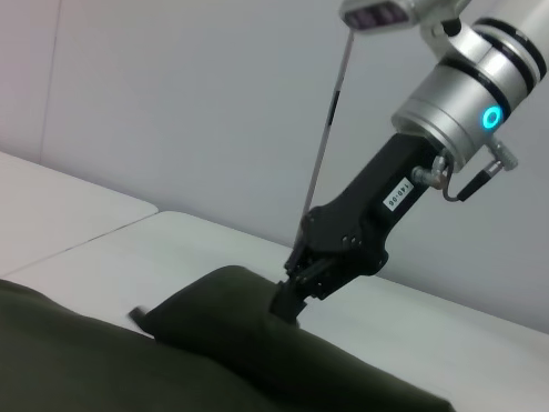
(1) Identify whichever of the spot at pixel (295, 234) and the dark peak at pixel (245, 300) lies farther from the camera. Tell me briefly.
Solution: The spot at pixel (295, 234), by depth.
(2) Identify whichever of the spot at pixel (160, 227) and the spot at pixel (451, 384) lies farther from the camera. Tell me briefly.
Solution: The spot at pixel (160, 227), by depth.
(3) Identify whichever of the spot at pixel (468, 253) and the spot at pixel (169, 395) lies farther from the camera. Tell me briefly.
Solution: The spot at pixel (468, 253), by depth.
